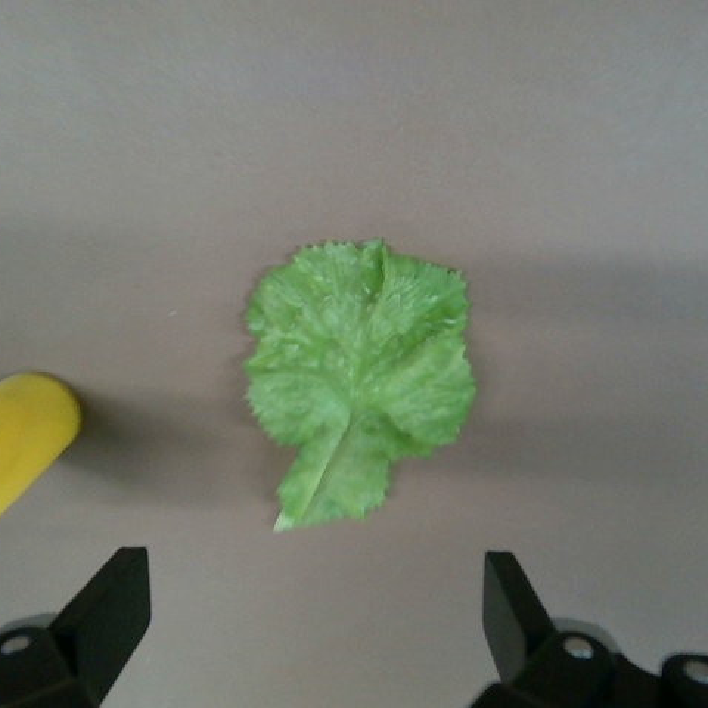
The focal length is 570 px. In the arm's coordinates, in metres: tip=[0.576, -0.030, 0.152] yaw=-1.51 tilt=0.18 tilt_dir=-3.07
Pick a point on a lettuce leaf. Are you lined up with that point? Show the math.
Lettuce leaf: at (357, 368)
Where the gripper would land: (333, 402)
Error right in the image ≈ 0.012 m
Error up in the image ≈ 0.016 m
Image right, in the arm's axes = (cos(yaw), sin(yaw)) = (cos(-1.51), sin(-1.51)) = (0.061, -0.998)
Image up, in the arm's axes = (-sin(yaw), cos(yaw)) = (0.998, 0.061)
Move = error right × image right + error up × image up = 0.012 × (0.061, -0.998) + 0.016 × (0.998, 0.061) = (0.017, -0.011) m
Goal = tip + move = (0.576, -0.030) + (0.017, -0.011) = (0.593, -0.041) m
Distance to move = √(0.017² + (-0.011)²) = 0.02025 m
Lined up (within 0.02 m)? 0.02025 ≥ 0.02, so no
